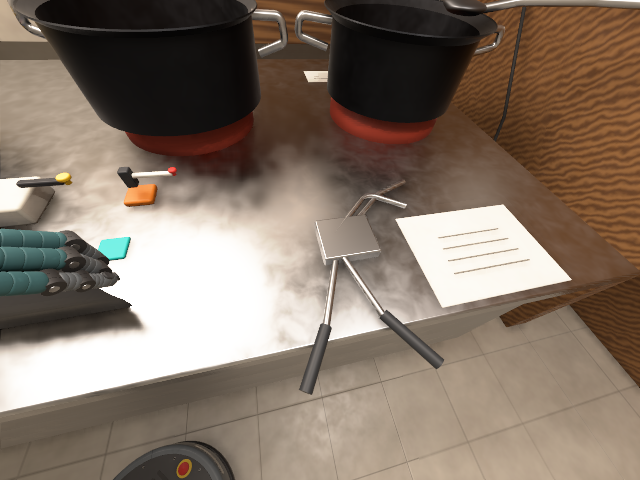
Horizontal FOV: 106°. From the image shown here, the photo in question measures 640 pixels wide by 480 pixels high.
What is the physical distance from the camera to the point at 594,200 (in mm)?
941

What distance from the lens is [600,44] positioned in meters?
0.866

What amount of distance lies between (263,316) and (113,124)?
0.693m

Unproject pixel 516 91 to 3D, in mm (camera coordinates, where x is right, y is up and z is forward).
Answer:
(949, 717, 1164)

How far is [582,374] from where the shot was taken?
1.276 metres

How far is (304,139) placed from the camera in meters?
0.881

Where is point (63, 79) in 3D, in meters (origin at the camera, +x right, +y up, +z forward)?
(-1.095, 0.685, 1.030)

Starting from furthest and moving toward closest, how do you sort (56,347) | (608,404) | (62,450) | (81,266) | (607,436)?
(608,404)
(607,436)
(62,450)
(56,347)
(81,266)

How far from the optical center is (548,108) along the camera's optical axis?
3.434 feet

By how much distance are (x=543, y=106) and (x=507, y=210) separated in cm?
74.1

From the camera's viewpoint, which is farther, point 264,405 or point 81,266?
point 264,405

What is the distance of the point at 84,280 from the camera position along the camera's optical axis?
18.7cm

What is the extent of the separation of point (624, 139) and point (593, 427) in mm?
1293

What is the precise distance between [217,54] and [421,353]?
2.704 feet

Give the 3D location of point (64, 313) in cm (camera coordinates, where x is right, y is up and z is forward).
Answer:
(-47.9, -13.8, 45.2)

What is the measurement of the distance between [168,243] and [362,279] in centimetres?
46.7

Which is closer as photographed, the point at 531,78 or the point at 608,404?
the point at 531,78

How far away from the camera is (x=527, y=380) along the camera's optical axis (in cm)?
124.1

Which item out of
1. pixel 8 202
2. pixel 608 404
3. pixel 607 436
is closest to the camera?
pixel 8 202

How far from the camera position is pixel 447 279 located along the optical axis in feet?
1.860

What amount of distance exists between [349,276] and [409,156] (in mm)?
548

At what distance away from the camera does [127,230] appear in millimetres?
594

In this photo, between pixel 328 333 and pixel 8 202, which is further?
pixel 8 202
